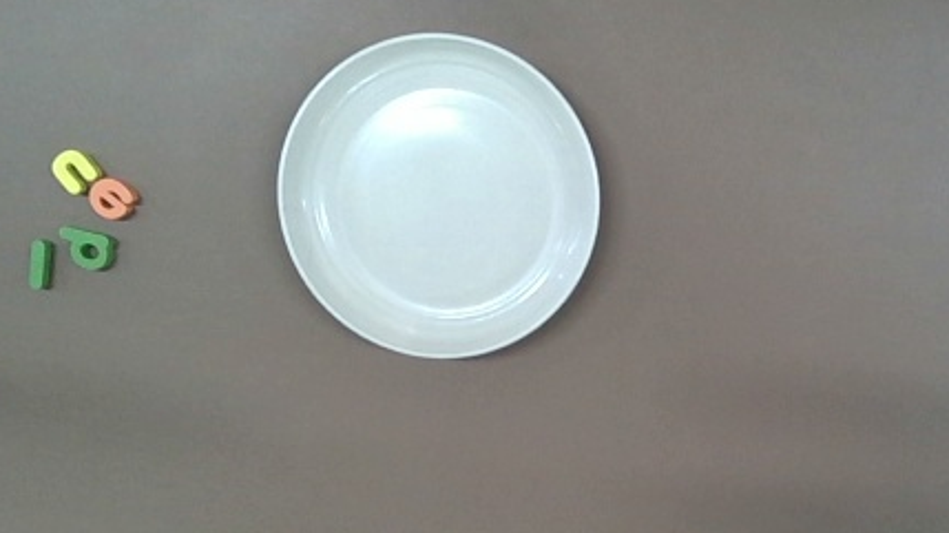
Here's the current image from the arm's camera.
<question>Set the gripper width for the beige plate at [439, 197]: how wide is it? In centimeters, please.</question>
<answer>~20.0 centimeters.</answer>
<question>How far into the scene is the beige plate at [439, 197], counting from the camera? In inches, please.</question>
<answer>~21.5 inches.</answer>
